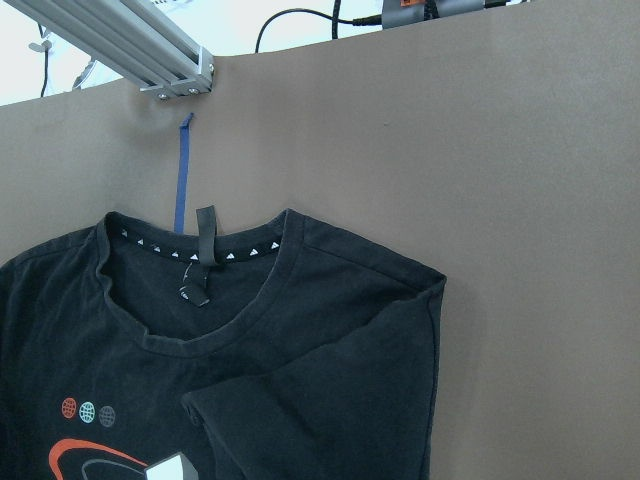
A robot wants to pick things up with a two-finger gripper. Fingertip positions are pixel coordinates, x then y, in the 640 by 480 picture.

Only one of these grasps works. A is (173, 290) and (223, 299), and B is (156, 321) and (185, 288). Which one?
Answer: A

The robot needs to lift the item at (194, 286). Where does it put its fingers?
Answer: [[179, 281], [214, 311]]

